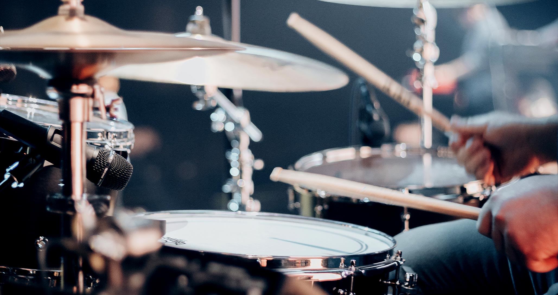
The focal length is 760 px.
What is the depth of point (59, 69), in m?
0.916
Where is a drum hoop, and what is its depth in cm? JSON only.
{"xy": [291, 259], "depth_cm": 93.5}
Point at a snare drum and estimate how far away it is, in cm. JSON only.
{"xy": [288, 246], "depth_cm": 106.9}
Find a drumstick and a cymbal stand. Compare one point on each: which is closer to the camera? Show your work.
Drumstick: pixel (371, 192), depth ≈ 115.5 cm
Cymbal stand: pixel (74, 169), depth ≈ 91.5 cm
Comparison: 91.5 < 115.5
Closer to the camera: cymbal stand
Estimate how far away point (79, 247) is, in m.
0.904
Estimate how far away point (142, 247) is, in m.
0.896
